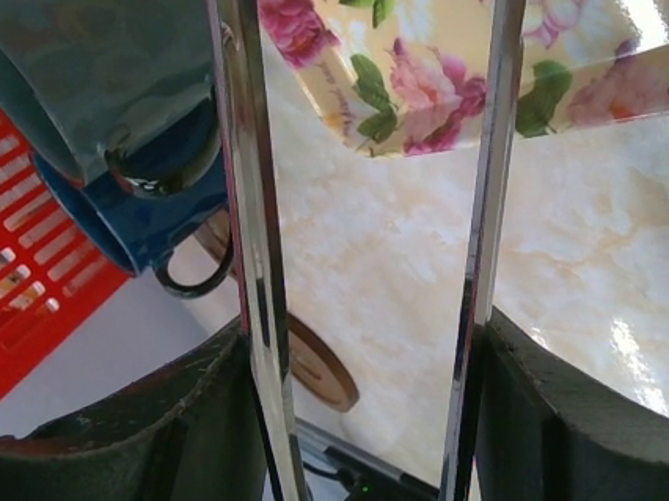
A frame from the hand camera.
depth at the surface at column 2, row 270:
43.1 cm.
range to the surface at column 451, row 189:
23.8 cm.
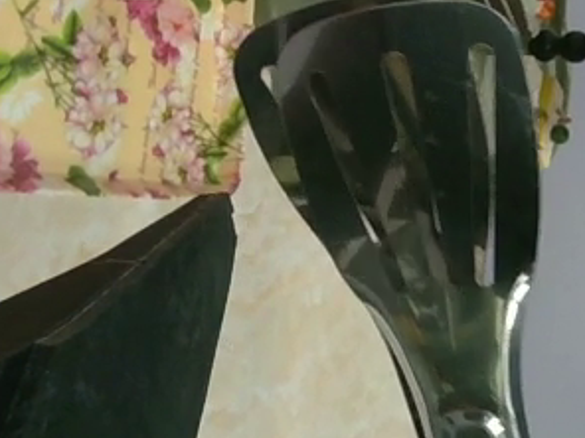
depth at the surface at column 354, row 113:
13.0 cm.
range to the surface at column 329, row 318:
62.1 cm.
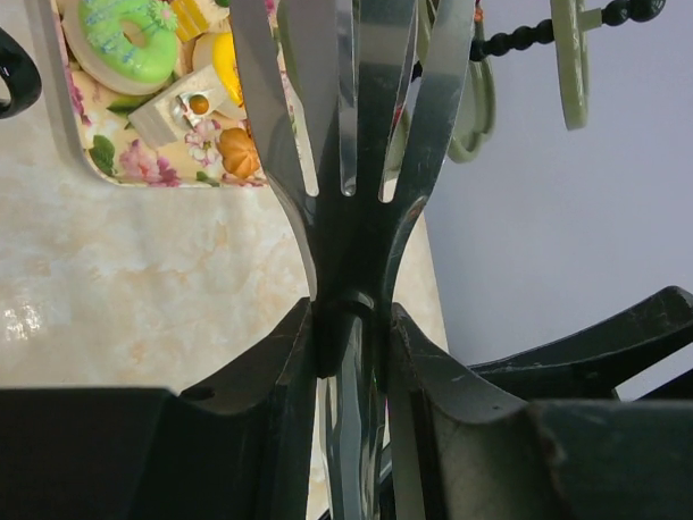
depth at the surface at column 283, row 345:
10.3 cm.
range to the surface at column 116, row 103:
29.4 cm.
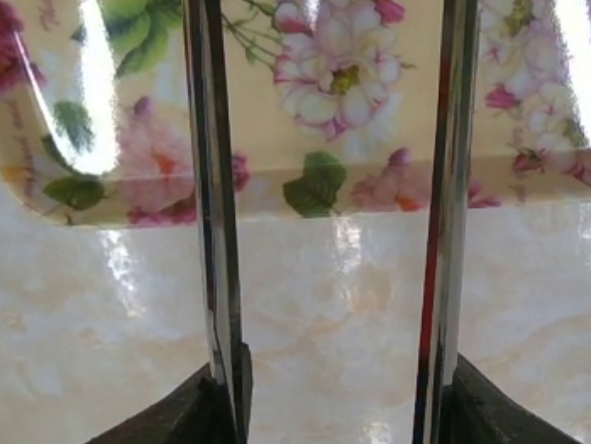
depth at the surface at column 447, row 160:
19.7 cm.
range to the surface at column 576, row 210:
20.2 cm.
